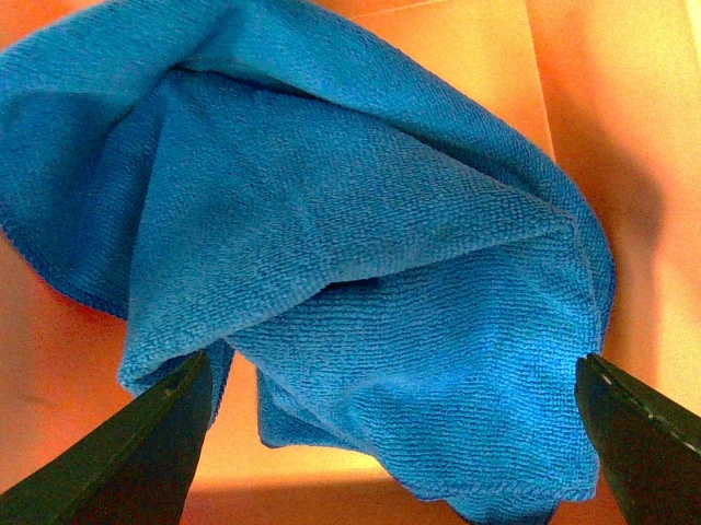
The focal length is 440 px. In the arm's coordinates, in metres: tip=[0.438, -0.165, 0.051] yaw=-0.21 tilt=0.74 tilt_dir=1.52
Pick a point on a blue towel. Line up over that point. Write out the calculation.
Blue towel: at (237, 175)
Spot straight below the gripper: (390, 363)
Offset right in the picture ~ -0.053 m
Offset up in the picture ~ 0.062 m
Picture right, in the arm's axes = (cos(yaw), sin(yaw)) = (cos(-0.21), sin(-0.21)) = (0.978, -0.208)
Picture up, in the arm's axes = (-sin(yaw), cos(yaw)) = (0.208, 0.978)
Move = offset right * picture right + offset up * picture up = -0.053 * (0.978, -0.208) + 0.062 * (0.208, 0.978) = (-0.039, 0.072) m
New position = tip + move = (0.438, -0.165) + (-0.039, 0.072) = (0.399, -0.093) m
Length of the move = sqrt((-0.039)**2 + 0.072**2) = 0.082 m
Lined up to begin with (within 0.02 m)? 0.082 >= 0.02, so no
